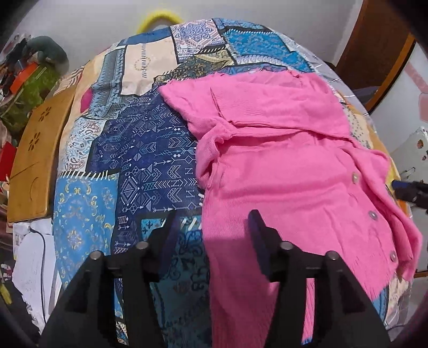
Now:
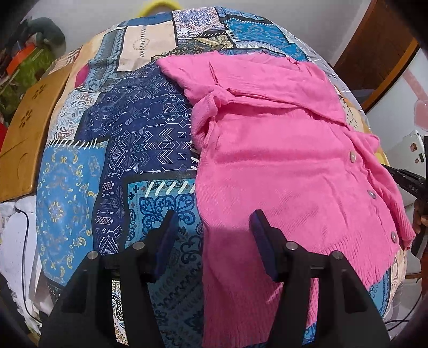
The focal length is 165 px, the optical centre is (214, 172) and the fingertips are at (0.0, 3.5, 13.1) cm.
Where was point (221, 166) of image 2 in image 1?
[226, 202]
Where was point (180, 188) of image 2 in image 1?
[190, 225]
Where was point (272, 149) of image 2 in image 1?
[274, 183]
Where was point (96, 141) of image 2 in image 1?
[107, 173]
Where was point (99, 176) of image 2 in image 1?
[113, 209]
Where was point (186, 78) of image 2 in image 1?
[188, 110]
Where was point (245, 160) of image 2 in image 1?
[249, 195]
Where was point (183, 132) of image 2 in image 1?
[190, 168]
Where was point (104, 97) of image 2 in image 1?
[111, 127]
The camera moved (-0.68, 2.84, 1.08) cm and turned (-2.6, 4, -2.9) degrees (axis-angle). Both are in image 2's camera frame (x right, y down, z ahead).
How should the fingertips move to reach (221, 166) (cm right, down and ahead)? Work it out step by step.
Same point in image 1: (226, 202)
Lens distortion: small
Corrected for the turn = (226, 202) rotated by (2.6, -4, 2.9) degrees = (213, 195)
Disparity in y = 195 - 166 = 29 px
Pixels from centre = 195 - 172 = 23 px
Depth = (focal length * move down - pixels from centre * move ahead) / disparity = (165 * 2.84 - 23 * 1.08) / 29 = (468.6 - 24.84) / 29 = 443.76 / 29 = 15.3 cm
Right of the camera = (x - centre x) * depth / focal length = (221 - 214) * 15.3 / 165 = 0.6 cm
Down from the camera = (y - centre y) * depth / focal length = (166 - 172) * 15.3 / 165 = -0.6 cm
Offset = (right, down, depth) - fingertips = (0.6, -0.6, 15.3) - (0.0, 3.5, 13.1) = (0.6, -4.1, 2.2) cm
Between the fingers? no
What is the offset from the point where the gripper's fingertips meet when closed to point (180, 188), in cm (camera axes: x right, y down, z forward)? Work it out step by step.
Same point in image 1: (190, 225)
Lens distortion: small
Corrected for the turn = (190, 225) rotated by (2.6, -4, 2.9) degrees = (176, 216)
Disparity in y = 216 - 188 = 28 px
Pixels from centre = 216 - 172 = 44 px
Depth = (focal length * move down - pixels from centre * move ahead) / disparity = (165 * 2.84 - 44 * 1.08) / 28 = (468.6 - 47.52) / 28 = 421.08 / 28 = 15.0 cm
Right of the camera = (x - centre x) * depth / focal length = (180 - 214) * 15.0 / 165 = -3.1 cm
Down from the camera = (y - centre y) * depth / focal length = (188 - 172) * 15.0 / 165 = 1.5 cm
Offset = (right, down, depth) - fingertips = (-3.1, 1.5, 15.0) - (0.0, 3.5, 13.1) = (-3.1, -2.0, 1.9) cm
Between the fingers? no
